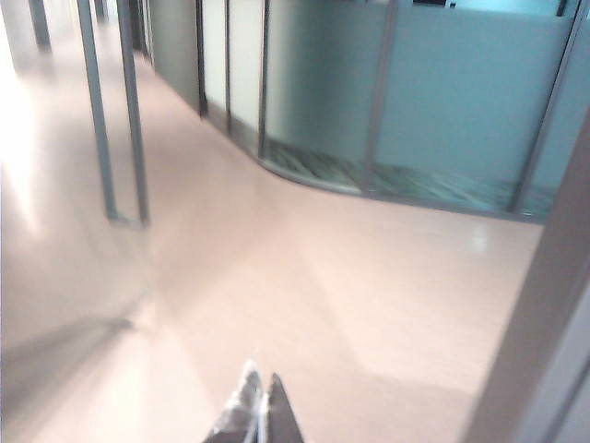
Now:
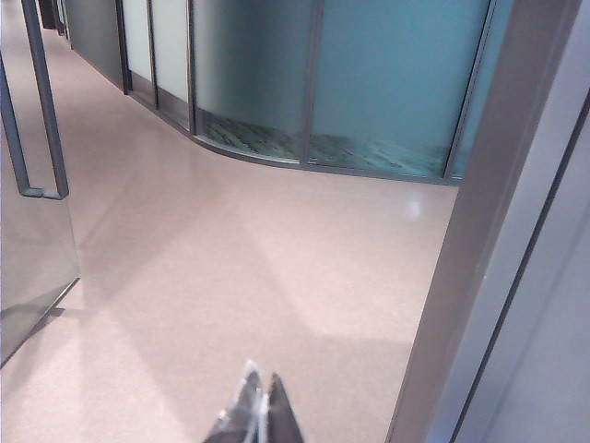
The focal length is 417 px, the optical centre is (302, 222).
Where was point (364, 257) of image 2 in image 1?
[422, 293]
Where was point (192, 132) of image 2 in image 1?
[259, 156]
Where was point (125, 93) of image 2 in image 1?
[201, 118]
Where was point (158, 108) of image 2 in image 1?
[229, 133]
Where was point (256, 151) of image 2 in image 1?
[319, 178]
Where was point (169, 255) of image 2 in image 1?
[230, 277]
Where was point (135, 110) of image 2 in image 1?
[208, 134]
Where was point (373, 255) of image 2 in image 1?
[432, 292]
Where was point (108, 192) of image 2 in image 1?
[179, 212]
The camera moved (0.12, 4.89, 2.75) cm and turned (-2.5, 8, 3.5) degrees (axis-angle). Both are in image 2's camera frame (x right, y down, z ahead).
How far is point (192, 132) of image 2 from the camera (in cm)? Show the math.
Match in image 1: (259, 156)
Lens distortion: small
Corrected for the turn = (259, 156) rotated by (2.5, -8, -3.5) degrees = (194, 140)
Disparity in y = 140 - 132 = 8 px, too small to triangulate
Depth by eye ~ 304.8 cm
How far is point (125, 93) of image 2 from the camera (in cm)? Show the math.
Match in image 1: (201, 118)
Lens distortion: small
Corrected for the turn = (201, 118) rotated by (2.5, -8, -3.5) degrees = (128, 102)
Disparity in y = 102 - 93 = 9 px, too small to triangulate
Depth by eye ~ 395.7 cm
